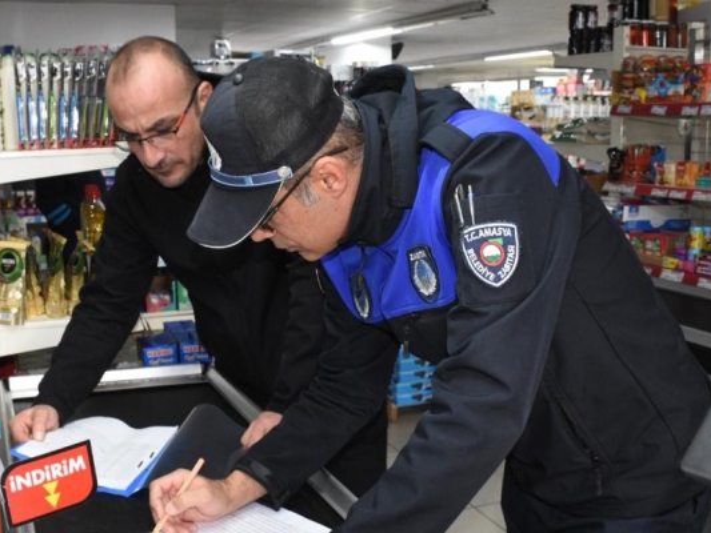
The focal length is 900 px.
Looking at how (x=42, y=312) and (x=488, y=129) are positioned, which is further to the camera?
(x=42, y=312)

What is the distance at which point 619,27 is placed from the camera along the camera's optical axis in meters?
5.21

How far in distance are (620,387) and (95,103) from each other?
237 cm

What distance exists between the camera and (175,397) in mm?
2249

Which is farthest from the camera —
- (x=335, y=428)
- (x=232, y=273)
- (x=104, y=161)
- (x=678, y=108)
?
(x=678, y=108)

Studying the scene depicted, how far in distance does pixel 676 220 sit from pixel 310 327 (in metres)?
3.74

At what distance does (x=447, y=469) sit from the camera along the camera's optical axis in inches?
48.8

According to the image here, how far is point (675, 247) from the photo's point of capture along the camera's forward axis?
508cm

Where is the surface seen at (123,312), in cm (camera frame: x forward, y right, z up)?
(232, -61, -12)

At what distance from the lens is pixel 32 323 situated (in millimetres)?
3291

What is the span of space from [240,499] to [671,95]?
159 inches

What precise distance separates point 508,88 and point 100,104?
64.5 feet

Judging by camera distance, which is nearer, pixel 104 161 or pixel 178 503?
pixel 178 503

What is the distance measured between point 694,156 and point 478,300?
4.68 m

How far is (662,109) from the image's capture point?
16.0 ft

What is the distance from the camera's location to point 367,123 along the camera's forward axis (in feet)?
4.58

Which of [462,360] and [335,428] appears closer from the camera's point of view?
[462,360]

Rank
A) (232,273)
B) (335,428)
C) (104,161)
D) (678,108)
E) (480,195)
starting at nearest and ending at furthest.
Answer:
(480,195)
(335,428)
(232,273)
(104,161)
(678,108)

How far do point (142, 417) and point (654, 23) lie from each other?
13.8 ft

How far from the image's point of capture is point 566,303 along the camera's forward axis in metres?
1.42

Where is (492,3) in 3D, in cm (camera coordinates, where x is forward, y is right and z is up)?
(1045, 157, 303)

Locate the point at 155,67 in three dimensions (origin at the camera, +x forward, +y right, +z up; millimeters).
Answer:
(1978, -448, 447)

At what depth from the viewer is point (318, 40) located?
1421 centimetres
